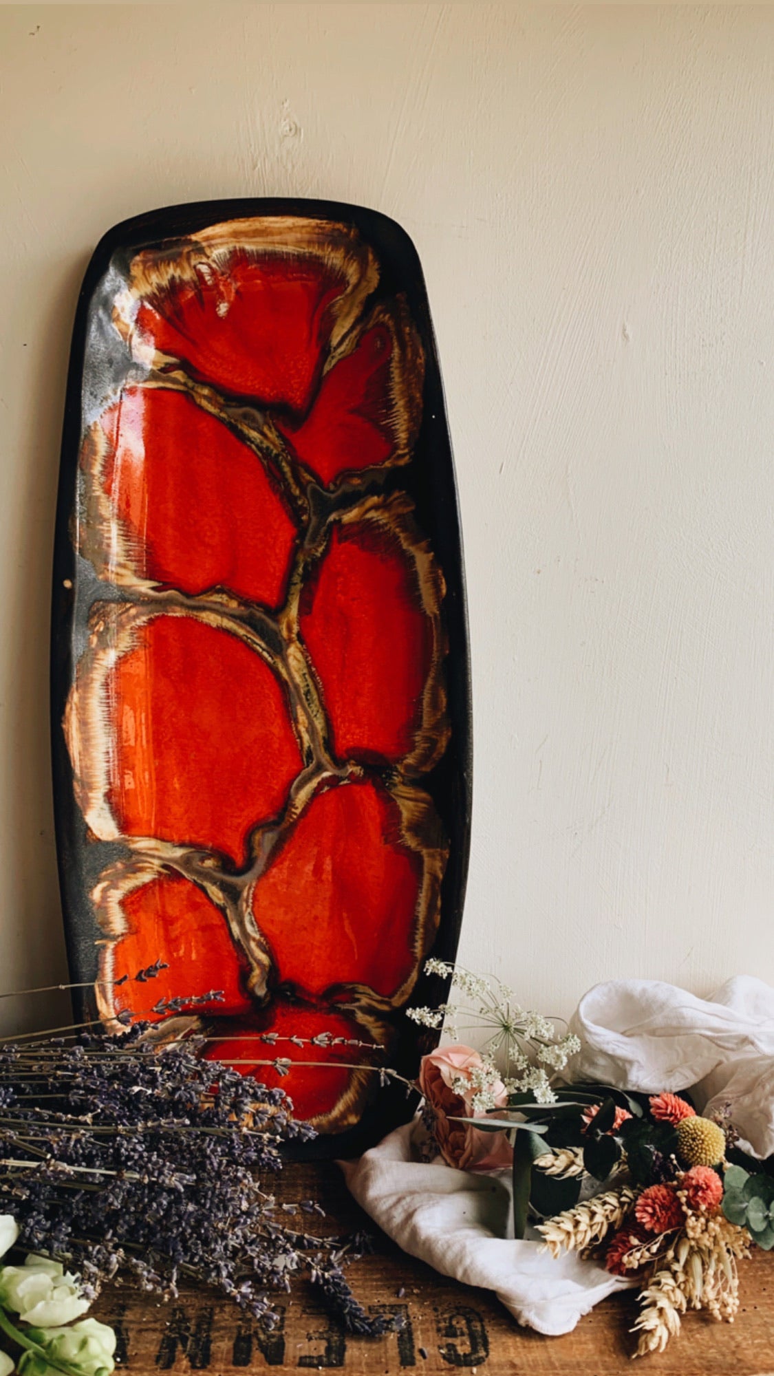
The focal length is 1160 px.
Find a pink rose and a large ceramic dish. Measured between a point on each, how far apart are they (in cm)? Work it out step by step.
Pink rose: at (460, 1105), depth ~ 47.9 cm
Large ceramic dish: at (259, 641), depth ~ 50.2 cm
Offset across the image ~ 21.1 cm
Depth offset = 50.2 - 47.9 = 2.3 cm
Total distance = sqrt(offset across the image**2 + depth offset**2) = sqrt(21.1**2 + 2.3**2) = 21.2 cm
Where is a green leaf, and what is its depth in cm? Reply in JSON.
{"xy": [522, 1180], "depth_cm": 45.9}
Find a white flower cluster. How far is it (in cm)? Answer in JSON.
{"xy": [504, 1036], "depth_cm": 53.5}
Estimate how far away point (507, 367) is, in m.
0.503
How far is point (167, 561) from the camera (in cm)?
49.9
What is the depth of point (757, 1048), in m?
0.485
